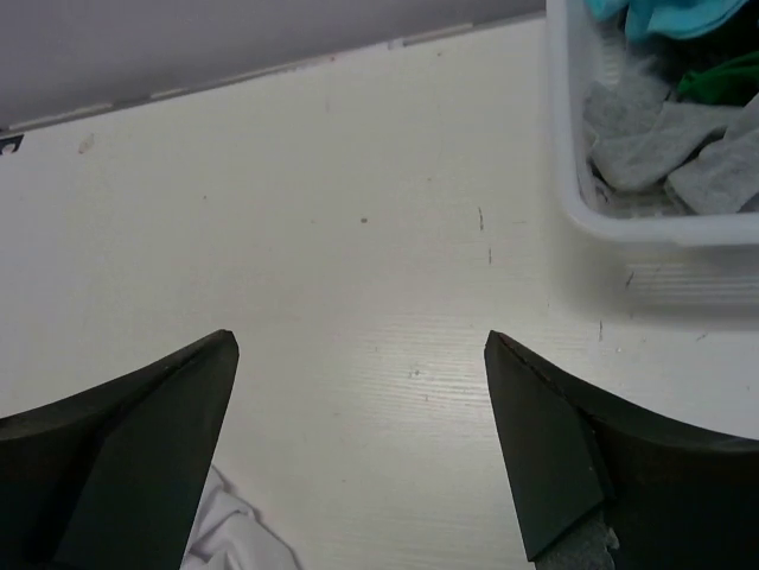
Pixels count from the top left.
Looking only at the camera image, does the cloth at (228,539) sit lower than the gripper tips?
Yes.

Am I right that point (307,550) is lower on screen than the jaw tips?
Yes.

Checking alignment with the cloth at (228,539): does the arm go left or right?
I'd say left.

